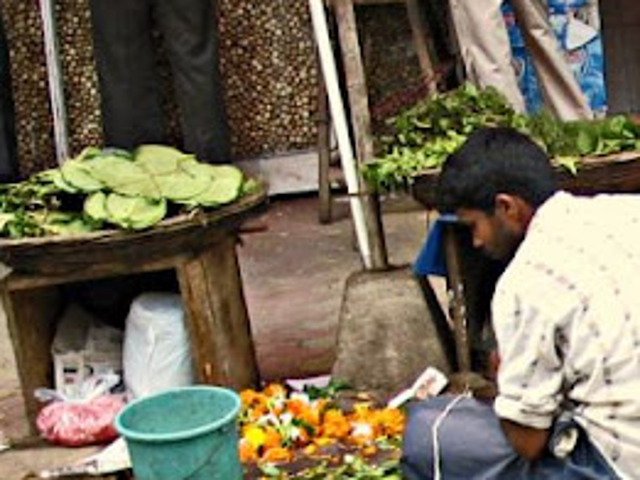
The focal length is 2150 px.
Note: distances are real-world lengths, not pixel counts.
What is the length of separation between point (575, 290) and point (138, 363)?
6.22 feet

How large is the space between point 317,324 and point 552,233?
8.58 feet

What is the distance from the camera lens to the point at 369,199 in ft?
21.9

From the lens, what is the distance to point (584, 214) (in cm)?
522

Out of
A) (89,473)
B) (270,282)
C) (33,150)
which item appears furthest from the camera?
(33,150)

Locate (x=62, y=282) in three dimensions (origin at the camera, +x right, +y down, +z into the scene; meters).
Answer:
(-0.75, 0.12, 6.36)

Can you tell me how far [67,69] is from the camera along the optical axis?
990 centimetres

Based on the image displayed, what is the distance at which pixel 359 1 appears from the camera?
9297 millimetres

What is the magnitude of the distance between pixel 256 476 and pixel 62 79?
426 centimetres

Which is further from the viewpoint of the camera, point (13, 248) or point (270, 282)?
point (270, 282)

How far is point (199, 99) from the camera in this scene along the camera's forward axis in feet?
30.6

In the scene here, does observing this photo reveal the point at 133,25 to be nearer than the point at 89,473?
No

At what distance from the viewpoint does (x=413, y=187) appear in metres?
6.39

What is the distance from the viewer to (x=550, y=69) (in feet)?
29.4

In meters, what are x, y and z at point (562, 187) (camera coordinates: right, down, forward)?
(0.71, -0.15, 6.26)

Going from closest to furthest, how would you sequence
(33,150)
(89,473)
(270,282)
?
(89,473) < (270,282) < (33,150)

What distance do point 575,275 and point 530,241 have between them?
15 cm

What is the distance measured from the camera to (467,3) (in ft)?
28.4

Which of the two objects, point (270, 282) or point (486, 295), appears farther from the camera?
point (270, 282)

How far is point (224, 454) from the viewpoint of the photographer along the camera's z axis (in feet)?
18.5

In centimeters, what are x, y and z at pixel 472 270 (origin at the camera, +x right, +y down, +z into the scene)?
(45, 9, 645)

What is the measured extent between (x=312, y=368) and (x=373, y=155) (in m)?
0.75

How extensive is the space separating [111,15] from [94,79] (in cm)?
78
